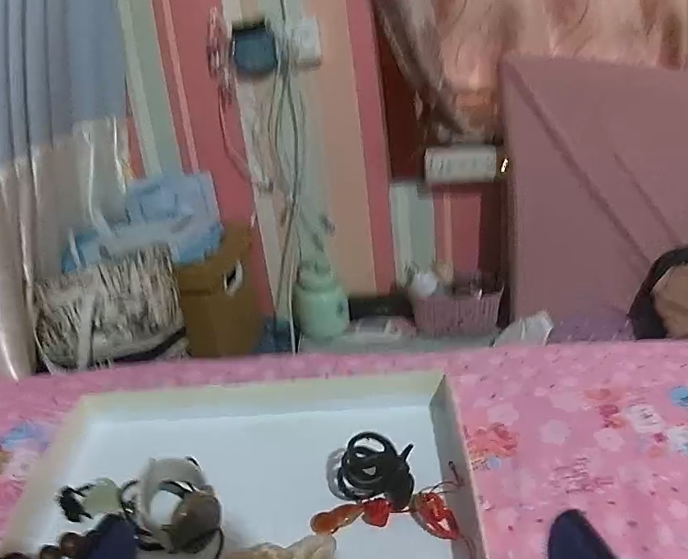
Prompt: How much extra depth does the green bottle @ (322,309) have over the striped bag @ (108,313), in millimeters? Roughly is fine. Format: JSON
Response: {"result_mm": 360}

Prompt: How much extra depth does the small basket @ (457,309) have over pixel (502,89), in millimeters? Roughly is fine. Format: JSON
Response: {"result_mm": 136}

Prompt: How much extra depth does pixel (467,266) have over pixel (70,479), in millimeters? Roughly is fine. Format: JSON
Response: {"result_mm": 764}

Prompt: How much extra depth does pixel (655,11) have over pixel (412,424), in millimeters? Roughly is fine. Format: JSON
Response: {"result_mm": 435}

